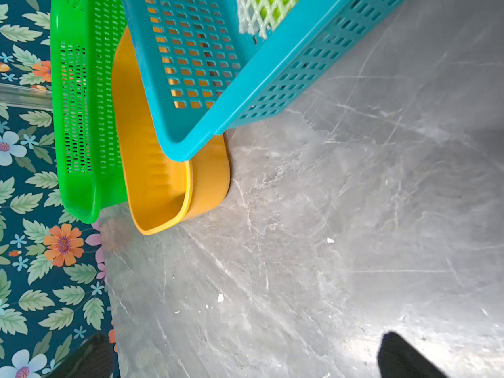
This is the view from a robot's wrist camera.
Prompt: Relative distance to fingertips: is the yellow tub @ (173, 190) or the blue basket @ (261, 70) closer?
Response: blue basket

